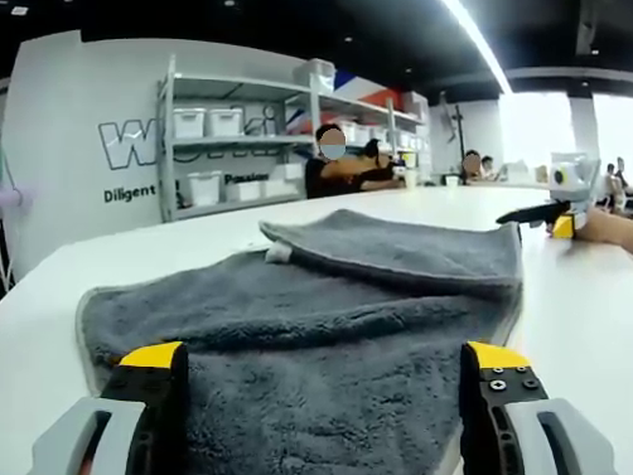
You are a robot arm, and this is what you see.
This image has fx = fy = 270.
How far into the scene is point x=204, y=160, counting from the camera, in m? 2.555 m
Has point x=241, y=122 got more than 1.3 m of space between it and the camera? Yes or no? yes
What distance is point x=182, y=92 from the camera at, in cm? 203.5 cm
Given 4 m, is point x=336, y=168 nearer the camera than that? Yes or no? yes
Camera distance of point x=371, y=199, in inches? 44.6 in
